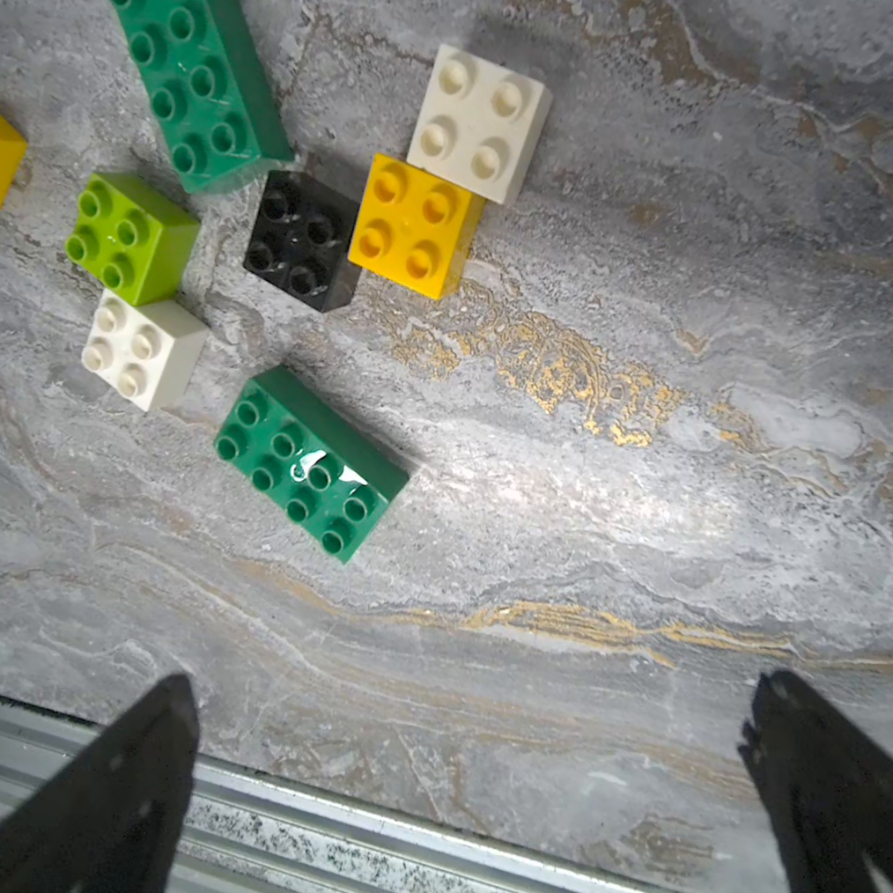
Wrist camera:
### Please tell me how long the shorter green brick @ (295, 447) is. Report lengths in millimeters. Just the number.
62

